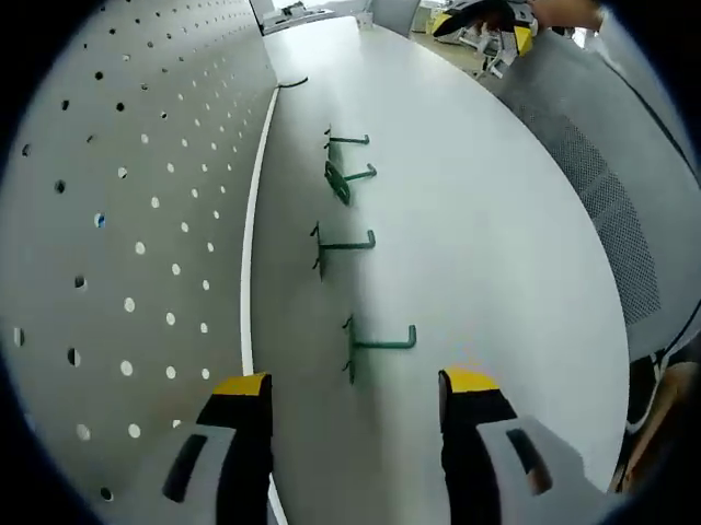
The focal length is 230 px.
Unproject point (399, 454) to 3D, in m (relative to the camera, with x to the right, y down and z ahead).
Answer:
(0.030, 0.121, 0.112)

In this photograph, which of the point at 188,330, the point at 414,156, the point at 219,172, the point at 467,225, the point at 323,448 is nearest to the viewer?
the point at 188,330

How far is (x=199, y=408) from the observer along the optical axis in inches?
3.25

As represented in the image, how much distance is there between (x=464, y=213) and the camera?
0.558ft

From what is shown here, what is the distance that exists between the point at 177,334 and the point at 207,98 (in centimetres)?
17.1

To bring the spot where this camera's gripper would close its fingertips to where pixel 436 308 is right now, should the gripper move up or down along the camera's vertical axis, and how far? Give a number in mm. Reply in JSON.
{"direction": "up", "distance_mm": 23}

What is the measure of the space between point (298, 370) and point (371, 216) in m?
0.126

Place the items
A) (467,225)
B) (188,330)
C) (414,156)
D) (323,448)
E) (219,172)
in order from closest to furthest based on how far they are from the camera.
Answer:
(188,330) < (323,448) < (219,172) < (467,225) < (414,156)

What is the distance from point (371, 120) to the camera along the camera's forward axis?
0.758ft

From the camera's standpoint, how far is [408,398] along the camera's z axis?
0.127 metres

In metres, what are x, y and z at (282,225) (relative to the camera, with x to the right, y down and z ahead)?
(-0.060, -0.035, 0.187)

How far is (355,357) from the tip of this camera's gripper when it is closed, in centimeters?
1.9

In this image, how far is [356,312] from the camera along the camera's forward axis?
0.152 m

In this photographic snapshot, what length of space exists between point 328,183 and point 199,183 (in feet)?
0.368

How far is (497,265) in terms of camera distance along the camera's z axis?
0.151m

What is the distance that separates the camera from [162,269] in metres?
0.084

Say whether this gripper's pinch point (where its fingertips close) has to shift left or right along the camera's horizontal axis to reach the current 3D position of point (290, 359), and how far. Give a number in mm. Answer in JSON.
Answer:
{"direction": "left", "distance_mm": 40}

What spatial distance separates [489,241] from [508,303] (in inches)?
2.01

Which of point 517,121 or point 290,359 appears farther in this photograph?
point 517,121

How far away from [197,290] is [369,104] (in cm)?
28.7

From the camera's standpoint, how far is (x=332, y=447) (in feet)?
0.388

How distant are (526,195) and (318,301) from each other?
0.700 feet

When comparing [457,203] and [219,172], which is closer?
[219,172]

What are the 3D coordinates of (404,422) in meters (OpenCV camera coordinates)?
(0.033, 0.099, 0.120)

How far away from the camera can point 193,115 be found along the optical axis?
104mm

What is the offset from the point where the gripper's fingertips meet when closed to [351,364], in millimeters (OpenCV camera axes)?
(1, 12, 15)

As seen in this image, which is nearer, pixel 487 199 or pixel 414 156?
pixel 487 199
